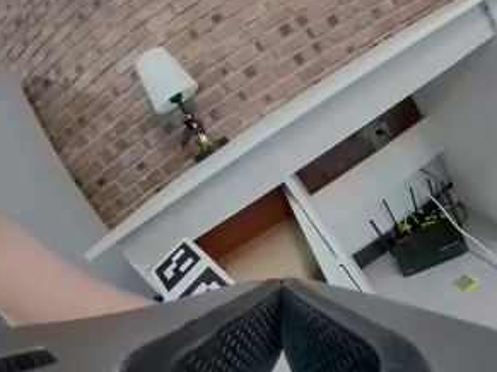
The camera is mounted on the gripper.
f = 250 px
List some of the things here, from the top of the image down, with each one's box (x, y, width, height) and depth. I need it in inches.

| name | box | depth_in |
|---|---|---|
| table lamp | [135, 48, 92, 114] | 29.3 |
| black and white marker board | [150, 239, 84, 63] | 10.1 |

